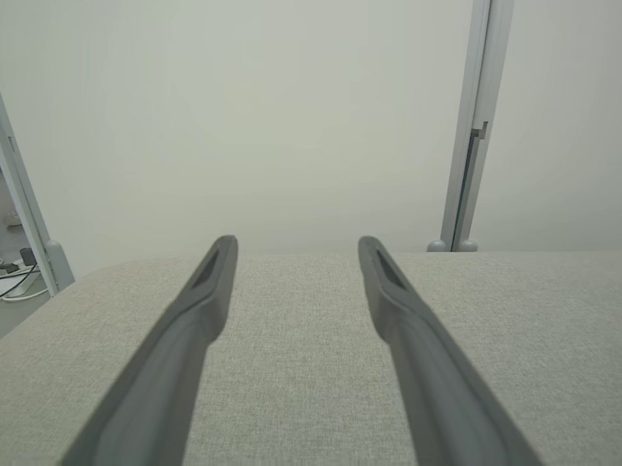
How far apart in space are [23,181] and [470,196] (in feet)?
3.540

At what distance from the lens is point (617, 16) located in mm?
531

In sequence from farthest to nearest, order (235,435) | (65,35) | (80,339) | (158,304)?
(65,35) > (158,304) > (80,339) > (235,435)

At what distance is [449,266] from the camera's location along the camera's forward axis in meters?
0.401

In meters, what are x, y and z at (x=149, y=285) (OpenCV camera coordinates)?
(-0.205, 0.068, 0.405)

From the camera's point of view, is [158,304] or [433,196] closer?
[158,304]

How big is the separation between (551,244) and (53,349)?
3.005 ft

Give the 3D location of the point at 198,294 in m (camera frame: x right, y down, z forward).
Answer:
(-0.028, 0.015, 0.080)

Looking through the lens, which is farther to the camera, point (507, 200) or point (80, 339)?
point (507, 200)

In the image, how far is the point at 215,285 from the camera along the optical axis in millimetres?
83

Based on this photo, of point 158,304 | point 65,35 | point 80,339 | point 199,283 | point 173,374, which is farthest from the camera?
point 65,35

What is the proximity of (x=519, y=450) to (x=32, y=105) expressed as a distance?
3.088 ft

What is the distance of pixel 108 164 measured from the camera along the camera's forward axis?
0.712 meters

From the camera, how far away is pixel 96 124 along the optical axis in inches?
26.49

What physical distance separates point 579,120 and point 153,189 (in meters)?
0.917

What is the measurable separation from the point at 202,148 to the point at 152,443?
0.700 m

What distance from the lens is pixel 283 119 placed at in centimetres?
64.8

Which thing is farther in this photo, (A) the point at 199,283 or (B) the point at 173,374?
(A) the point at 199,283

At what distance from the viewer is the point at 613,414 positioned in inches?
8.31

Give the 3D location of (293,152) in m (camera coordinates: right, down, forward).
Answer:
(-0.037, -0.172, 0.677)

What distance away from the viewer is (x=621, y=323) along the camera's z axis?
288 mm

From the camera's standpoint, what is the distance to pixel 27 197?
30.98 inches

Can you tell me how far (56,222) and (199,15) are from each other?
624 millimetres
